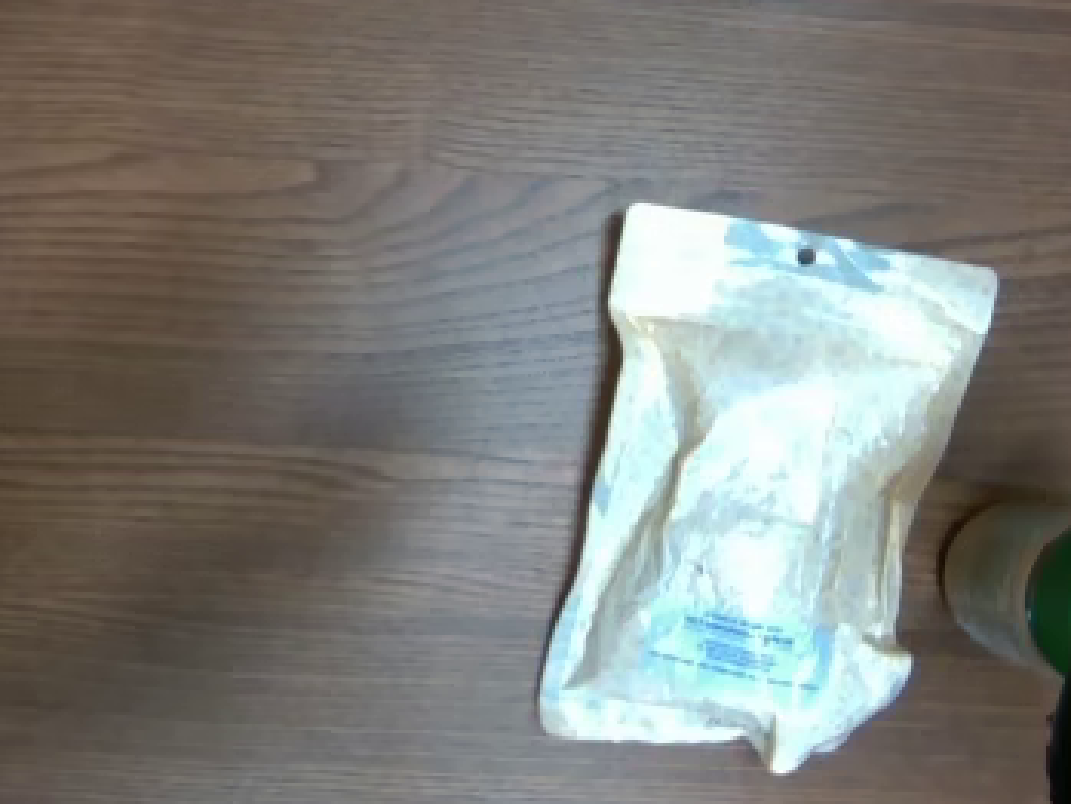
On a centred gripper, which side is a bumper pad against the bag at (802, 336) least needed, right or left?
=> left
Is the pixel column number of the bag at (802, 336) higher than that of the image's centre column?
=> yes
